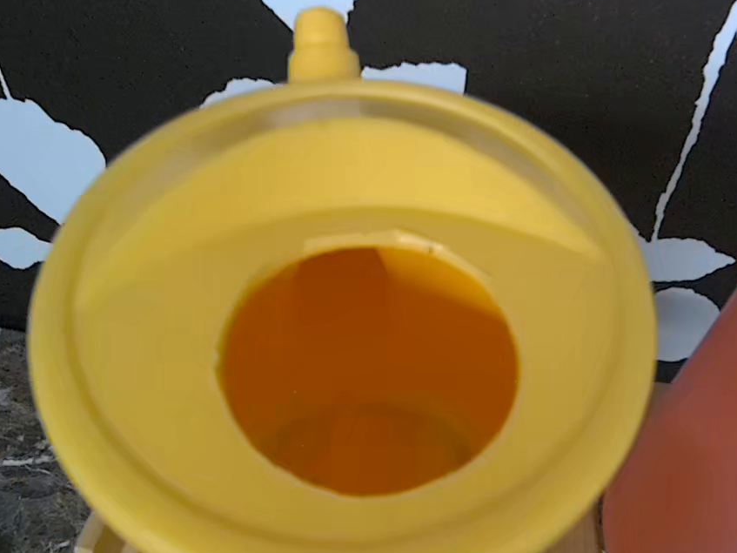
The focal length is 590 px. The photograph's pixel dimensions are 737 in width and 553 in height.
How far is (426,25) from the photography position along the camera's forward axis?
315 millimetres

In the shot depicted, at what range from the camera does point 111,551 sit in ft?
0.565

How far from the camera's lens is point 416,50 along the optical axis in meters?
0.325

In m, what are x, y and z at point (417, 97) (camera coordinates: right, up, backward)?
(0.009, 0.028, -0.102)

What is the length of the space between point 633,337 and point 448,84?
27.4 centimetres

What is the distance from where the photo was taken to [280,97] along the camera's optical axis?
10.3 cm

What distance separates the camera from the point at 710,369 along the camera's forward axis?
0.432 ft

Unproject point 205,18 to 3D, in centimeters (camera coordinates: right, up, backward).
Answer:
(-8.7, 12.9, -34.3)

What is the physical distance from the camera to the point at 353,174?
10.0 cm

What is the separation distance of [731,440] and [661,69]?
234 mm

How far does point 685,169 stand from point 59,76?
380mm

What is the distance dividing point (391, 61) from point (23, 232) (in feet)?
1.125

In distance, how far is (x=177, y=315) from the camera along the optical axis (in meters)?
0.086

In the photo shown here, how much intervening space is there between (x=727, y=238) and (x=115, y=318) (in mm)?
375

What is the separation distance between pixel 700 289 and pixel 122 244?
39.3 centimetres

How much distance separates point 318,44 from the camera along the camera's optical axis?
116mm

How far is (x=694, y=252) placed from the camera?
0.365 m

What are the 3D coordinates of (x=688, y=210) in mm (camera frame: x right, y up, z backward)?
(194, 36, -346)
